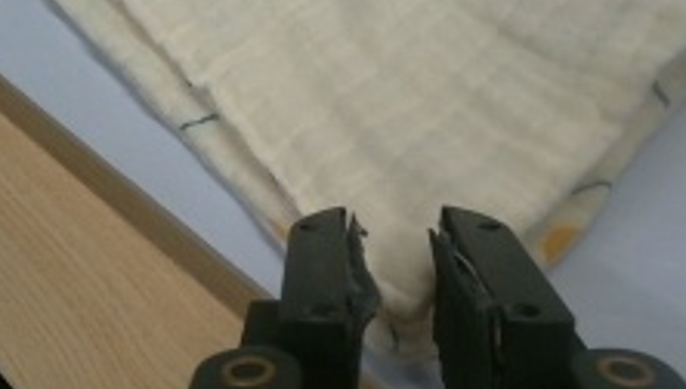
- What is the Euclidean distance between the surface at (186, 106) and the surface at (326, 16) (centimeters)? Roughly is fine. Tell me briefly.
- The distance from the surface at (186, 106) to the surface at (326, 16) is 4cm.
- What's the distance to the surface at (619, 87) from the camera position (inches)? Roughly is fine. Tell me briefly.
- Seen from the camera, the surface at (619, 87) lies at a depth of 5in.
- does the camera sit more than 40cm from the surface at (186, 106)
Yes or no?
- no
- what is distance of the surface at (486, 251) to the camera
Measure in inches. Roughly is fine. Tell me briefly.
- From the lens, the surface at (486, 251) is about 3in away.
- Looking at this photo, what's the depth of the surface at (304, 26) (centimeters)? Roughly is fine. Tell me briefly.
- In this image, the depth of the surface at (304, 26) is roughly 16cm.
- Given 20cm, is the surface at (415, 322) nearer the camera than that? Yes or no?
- yes
